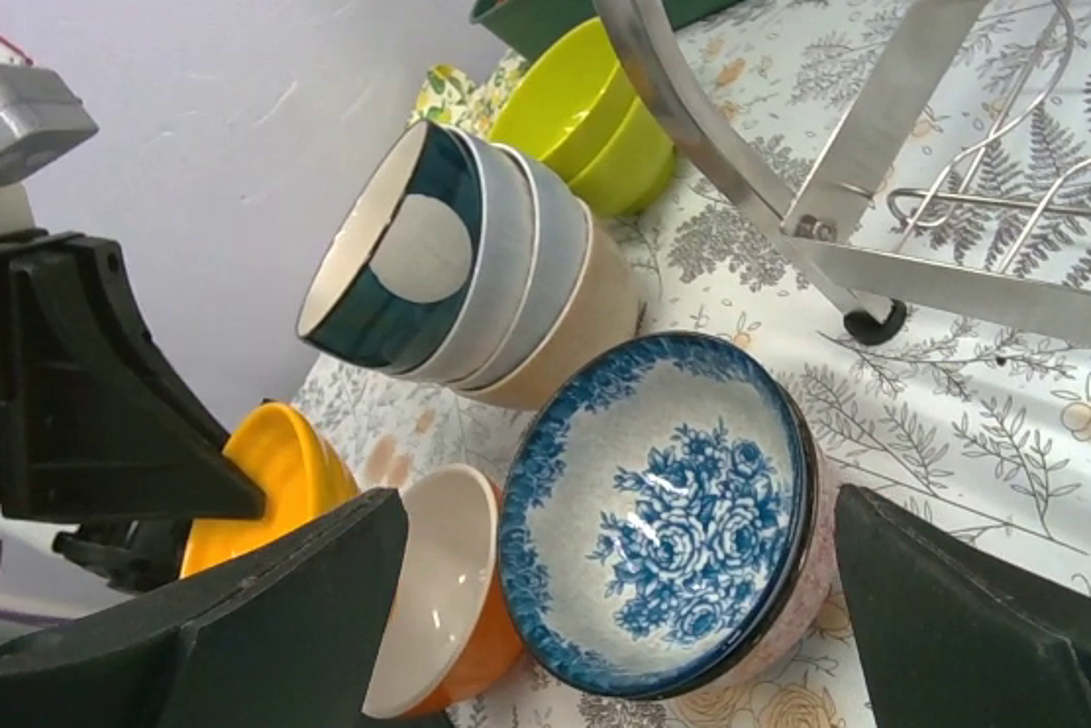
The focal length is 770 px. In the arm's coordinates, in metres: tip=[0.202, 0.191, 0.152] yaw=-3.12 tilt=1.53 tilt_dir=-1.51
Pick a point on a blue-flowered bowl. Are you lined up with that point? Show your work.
Blue-flowered bowl: pixel (652, 524)
Where the gripper would land if it went straight down: (934, 675)
Gap right in the picture ≈ -0.081 m
Gap up in the picture ≈ 0.067 m
Picture right, in the arm's axes = (cos(yaw), sin(yaw)) = (cos(-3.12), sin(-3.12)) = (-1.000, -0.022)
Picture up, in the arm's axes = (-sin(yaw), cos(yaw)) = (0.022, -1.000)
Move = gap right × picture right + gap up × picture up = -0.081 × (-1.000, -0.022) + 0.067 × (0.022, -1.000) = (0.082, -0.065) m
Goal = tip + move = (0.202, 0.191) + (0.082, -0.065) = (0.284, 0.126) m
Distance to move = √(0.082² + (-0.065)²) = 0.105 m
Lined up (within 0.02 m)? 0.105 ≥ 0.02, so no
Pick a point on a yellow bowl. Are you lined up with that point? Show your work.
Yellow bowl: pixel (277, 446)
Where the gripper would land if it went straight down: (934, 675)
Gap right in the picture ≈ -0.178 m
Gap up in the picture ≈ 0.092 m
Picture right, in the arm's axes = (cos(yaw), sin(yaw)) = (cos(-3.12), sin(-3.12)) = (-1.000, -0.022)
Picture up, in the arm's axes = (-sin(yaw), cos(yaw)) = (0.022, -1.000)
Move = gap right × picture right + gap up × picture up = -0.178 × (-1.000, -0.022) + 0.092 × (0.022, -1.000) = (0.180, -0.088) m
Goal = tip + move = (0.202, 0.191) + (0.180, -0.088) = (0.382, 0.103) m
Distance to move = √(0.180² + (-0.088)²) = 0.200 m
Lined up (within 0.02 m)? 0.200 ≥ 0.02, so no
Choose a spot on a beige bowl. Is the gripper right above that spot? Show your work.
Beige bowl: pixel (599, 314)
Where the gripper would land if it went straight down: (934, 675)
Gap right in the picture ≈ -0.099 m
Gap up in the picture ≈ 0.178 m
Picture right, in the arm's axes = (cos(yaw), sin(yaw)) = (cos(-3.12), sin(-3.12)) = (-1.000, -0.022)
Picture up, in the arm's axes = (-sin(yaw), cos(yaw)) = (0.022, -1.000)
Move = gap right × picture right + gap up × picture up = -0.099 × (-1.000, -0.022) + 0.178 × (0.022, -1.000) = (0.103, -0.176) m
Goal = tip + move = (0.202, 0.191) + (0.103, -0.176) = (0.305, 0.015) m
Distance to move = √(0.103² + (-0.176)²) = 0.204 m
Lined up (within 0.02 m)? 0.204 ≥ 0.02, so no
